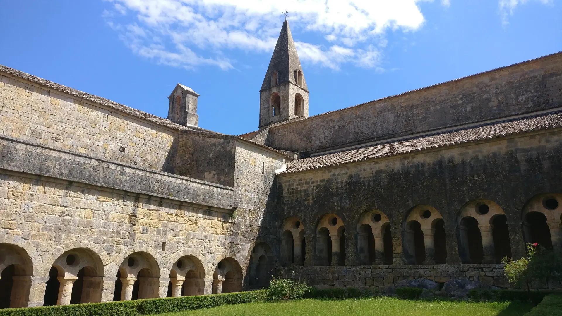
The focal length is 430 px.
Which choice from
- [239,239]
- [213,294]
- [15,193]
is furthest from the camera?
[239,239]

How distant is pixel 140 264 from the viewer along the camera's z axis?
534 inches

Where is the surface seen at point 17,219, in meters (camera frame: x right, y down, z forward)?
(-6.55, 1.52, 10.69)

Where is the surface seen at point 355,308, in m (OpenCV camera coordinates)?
(1.95, 3.92, 11.23)

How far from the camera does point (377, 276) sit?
15.0 m

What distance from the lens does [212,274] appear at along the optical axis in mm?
15148

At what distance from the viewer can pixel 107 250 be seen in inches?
486

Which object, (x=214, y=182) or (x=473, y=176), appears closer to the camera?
(x=473, y=176)

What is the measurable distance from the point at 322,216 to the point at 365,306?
601 centimetres

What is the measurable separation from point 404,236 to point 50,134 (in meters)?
12.9

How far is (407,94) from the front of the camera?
20766mm

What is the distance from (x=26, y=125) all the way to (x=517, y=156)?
15965 mm

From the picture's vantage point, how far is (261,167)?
1795 centimetres

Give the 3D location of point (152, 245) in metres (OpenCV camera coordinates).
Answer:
(-4.04, 2.73, 13.51)

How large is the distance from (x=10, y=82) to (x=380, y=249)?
46.3 ft

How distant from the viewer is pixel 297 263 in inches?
695

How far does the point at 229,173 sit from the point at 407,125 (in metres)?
9.09

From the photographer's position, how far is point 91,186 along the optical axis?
1221 centimetres

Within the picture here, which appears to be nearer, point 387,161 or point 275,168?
point 387,161

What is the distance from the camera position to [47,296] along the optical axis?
48.3ft

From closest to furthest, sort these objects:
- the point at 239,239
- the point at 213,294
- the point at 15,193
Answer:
1. the point at 15,193
2. the point at 213,294
3. the point at 239,239

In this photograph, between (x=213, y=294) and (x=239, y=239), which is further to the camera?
(x=239, y=239)

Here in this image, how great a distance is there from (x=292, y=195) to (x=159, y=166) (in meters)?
5.81
